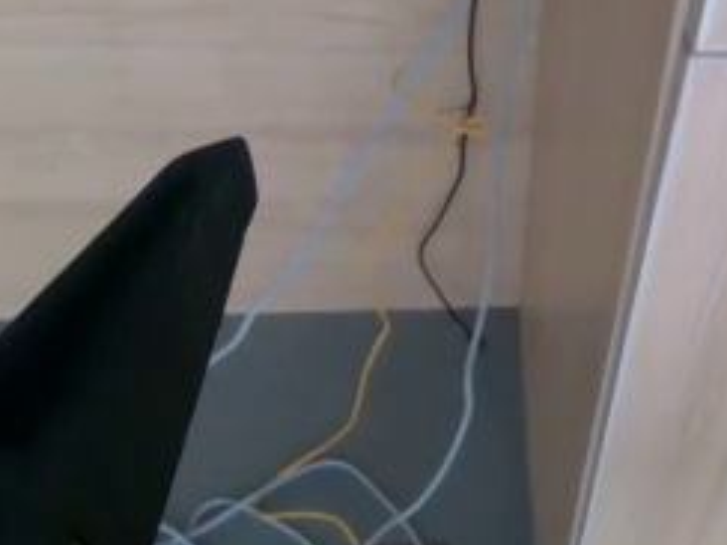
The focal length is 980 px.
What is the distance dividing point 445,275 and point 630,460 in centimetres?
64.6

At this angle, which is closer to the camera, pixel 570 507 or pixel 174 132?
pixel 570 507

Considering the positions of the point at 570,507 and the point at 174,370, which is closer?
the point at 174,370

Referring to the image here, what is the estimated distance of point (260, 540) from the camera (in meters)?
1.17

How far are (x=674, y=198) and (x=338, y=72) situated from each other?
0.65 meters

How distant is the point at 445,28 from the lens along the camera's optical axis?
987 millimetres

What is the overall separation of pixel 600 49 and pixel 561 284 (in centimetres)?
25.2

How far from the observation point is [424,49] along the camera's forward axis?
1009 mm

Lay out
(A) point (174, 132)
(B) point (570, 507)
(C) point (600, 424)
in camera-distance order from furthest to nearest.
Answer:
(A) point (174, 132) > (B) point (570, 507) > (C) point (600, 424)

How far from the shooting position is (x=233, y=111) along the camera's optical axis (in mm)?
1098

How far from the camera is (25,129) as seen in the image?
44.72 inches

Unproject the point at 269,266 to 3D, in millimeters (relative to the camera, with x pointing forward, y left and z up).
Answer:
(1282, 107, 3)

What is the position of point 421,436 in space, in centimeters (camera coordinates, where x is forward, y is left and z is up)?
(120.8, -7.2, -19.5)

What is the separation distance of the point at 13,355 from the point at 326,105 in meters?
0.99

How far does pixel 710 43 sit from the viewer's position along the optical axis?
1.212 feet

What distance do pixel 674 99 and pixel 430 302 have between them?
3.013 ft

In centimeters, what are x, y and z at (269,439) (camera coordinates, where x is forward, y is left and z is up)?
(123.1, 10.1, -19.6)

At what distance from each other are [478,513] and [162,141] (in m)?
0.53

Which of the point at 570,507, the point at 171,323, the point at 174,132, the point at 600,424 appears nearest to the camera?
the point at 171,323

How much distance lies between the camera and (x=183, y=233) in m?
0.12

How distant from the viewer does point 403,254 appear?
1.24m

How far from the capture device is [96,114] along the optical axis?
1.11 meters

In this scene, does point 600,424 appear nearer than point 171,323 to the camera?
No
